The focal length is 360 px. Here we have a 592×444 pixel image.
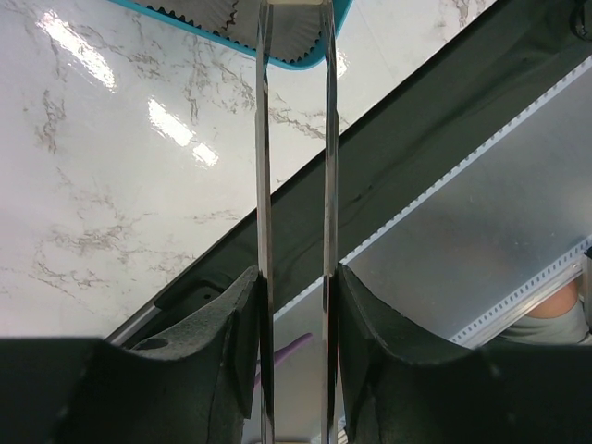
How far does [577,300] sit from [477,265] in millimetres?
431

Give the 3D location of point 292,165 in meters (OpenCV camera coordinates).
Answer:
(-0.007, -0.049, 0.308)

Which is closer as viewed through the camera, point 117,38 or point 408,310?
point 117,38

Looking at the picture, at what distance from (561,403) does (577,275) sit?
0.824m

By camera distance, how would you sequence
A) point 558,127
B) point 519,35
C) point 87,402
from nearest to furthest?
point 87,402, point 519,35, point 558,127

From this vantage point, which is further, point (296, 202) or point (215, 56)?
point (296, 202)

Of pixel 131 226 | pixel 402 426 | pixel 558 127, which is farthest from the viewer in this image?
pixel 558 127

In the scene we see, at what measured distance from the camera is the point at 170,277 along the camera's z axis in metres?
0.332

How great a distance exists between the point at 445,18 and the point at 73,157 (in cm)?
29.1

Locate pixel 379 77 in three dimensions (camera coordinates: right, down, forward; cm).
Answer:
(6.3, -11.7, 28.9)

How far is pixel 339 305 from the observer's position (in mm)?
117

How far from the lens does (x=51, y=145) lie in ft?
0.761

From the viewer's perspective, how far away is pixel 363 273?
0.427 m

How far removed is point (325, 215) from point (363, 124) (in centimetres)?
9.0

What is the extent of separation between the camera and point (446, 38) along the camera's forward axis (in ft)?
0.951

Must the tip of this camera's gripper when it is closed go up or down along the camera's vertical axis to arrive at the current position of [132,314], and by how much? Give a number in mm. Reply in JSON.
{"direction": "down", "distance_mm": 68}

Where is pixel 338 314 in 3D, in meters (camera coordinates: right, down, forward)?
(0.012, 0.030, 0.120)

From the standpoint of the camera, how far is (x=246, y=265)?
0.353 m

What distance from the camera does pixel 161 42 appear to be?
220 millimetres

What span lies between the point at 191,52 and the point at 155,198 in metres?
0.111

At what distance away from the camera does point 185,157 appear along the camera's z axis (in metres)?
0.270

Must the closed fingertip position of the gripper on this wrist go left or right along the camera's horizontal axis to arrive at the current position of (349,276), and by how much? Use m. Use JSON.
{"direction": "right", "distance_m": 0.018}

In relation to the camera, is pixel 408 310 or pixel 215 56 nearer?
pixel 215 56

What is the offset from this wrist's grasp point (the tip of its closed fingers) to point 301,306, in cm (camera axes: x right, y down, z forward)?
(0.1, 7.9, 27.4)

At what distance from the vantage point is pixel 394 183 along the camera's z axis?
35.8 cm

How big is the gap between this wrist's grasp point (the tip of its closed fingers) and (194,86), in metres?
0.161

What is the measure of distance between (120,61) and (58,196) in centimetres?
10.6
